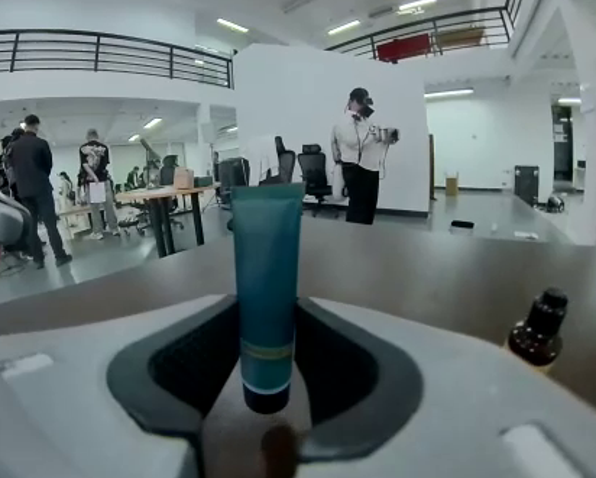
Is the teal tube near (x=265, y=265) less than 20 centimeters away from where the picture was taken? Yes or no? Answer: Yes.
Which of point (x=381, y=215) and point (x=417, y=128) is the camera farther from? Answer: Point (x=381, y=215).
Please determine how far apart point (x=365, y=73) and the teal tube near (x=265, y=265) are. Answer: Roughly 369 centimeters.
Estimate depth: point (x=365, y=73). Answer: Roughly 265 centimeters.
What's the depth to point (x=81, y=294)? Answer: Roughly 20 centimeters.
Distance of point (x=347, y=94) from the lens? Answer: Roughly 290 centimeters.
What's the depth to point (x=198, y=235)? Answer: Roughly 200 centimeters.
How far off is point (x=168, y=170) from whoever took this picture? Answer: Roughly 255 centimeters.
